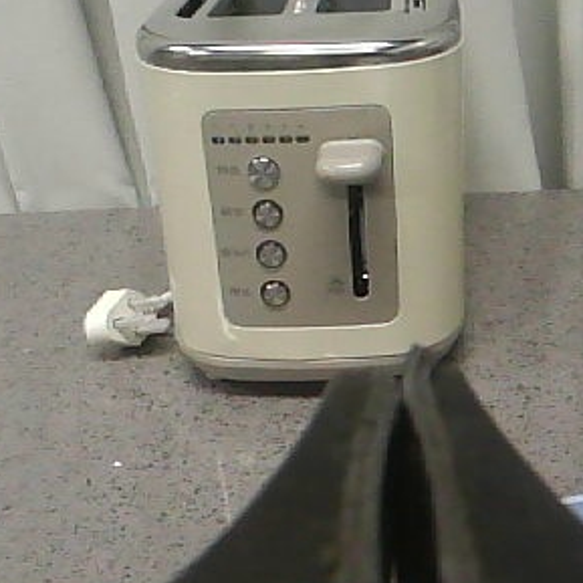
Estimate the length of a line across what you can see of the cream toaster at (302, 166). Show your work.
Physical span ≈ 14.2 cm
Edges: (154, 174), (463, 158)
Span in the image = √((463 - 154)² + (174 - 158)²) = 309 px
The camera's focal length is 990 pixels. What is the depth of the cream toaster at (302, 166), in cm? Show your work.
Distance = focal length × physical span / span in the image = 990 × 14.2 / 309 = 45.5 cm
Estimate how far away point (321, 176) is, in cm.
41.6
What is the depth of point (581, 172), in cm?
72.0
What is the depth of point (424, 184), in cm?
44.5
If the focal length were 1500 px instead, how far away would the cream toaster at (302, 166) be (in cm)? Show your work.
Distance = focal length × physical span / span in the image = 1500 × 14.2 / 309 = 68.9 cm
